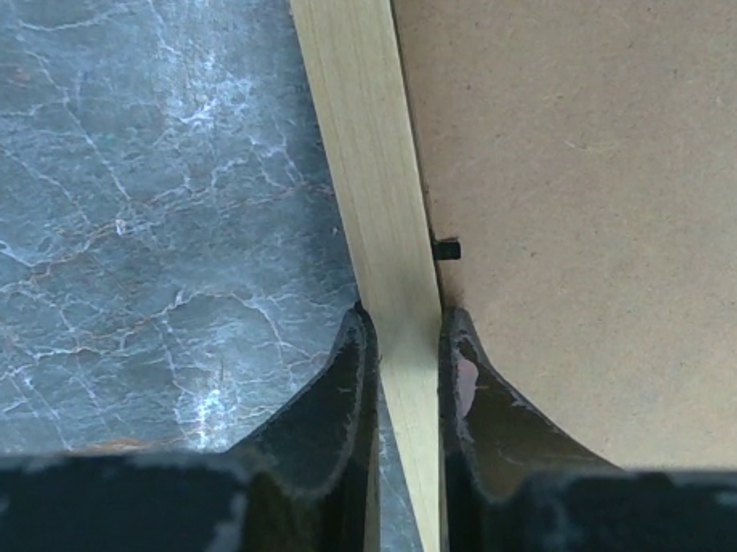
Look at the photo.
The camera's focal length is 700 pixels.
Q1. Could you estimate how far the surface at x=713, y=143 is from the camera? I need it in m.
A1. 0.133 meters

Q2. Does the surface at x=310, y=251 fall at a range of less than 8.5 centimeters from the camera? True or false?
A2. false

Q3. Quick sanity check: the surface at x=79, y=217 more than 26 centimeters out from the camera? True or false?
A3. false

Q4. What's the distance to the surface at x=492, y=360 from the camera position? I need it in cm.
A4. 16.4 centimeters

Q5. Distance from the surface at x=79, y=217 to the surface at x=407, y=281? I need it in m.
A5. 0.067 meters

